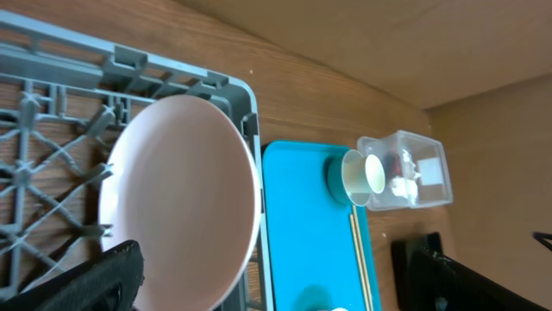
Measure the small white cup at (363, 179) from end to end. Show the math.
Physical size: about 6.9 cm
Edges: (363, 157), (363, 193)
Size in the image = 193 - 157 = 36 px
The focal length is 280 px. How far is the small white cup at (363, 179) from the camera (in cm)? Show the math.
Depth = focal length * physical size / size in the image = 280 * 6.9 / 36 = 53.7 cm
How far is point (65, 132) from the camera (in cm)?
28.9
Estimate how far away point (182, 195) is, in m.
0.245
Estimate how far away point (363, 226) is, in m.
0.641
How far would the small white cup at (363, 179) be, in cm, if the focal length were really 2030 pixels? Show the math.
Depth = focal length * physical size / size in the image = 2030 * 6.9 / 36 = 389.1 cm
